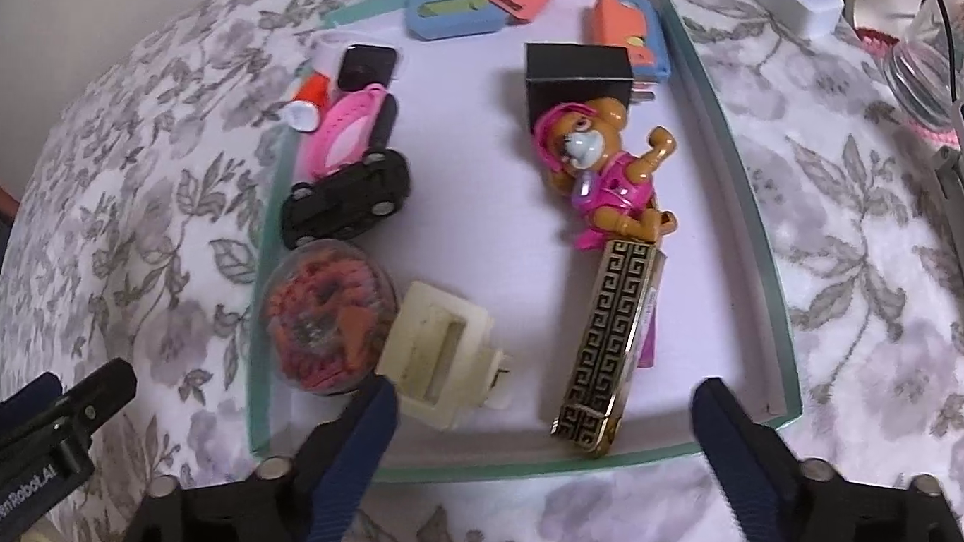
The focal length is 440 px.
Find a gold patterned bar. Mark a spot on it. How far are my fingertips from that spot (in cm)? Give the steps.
Where the fingertips would meet: pixel (544, 380), depth ≈ 12.9 cm
Gold patterned bar: pixel (621, 312), depth ≈ 15.5 cm
Forward = object depth − fingertip depth = 15.5 − 12.9 = 2.6 cm
Right of the fingertips ≈ 2.8 cm
Down from the fingertips ≈ -1.8 cm
Straight-line distance = √(forward² + right² + down²) = √(2.6² + 2.8² + (-1.8)²) = 4.2 cm
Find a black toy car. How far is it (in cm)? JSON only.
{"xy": [365, 192], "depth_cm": 19.3}
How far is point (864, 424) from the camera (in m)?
0.153
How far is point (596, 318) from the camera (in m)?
0.160
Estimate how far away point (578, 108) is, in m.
0.184
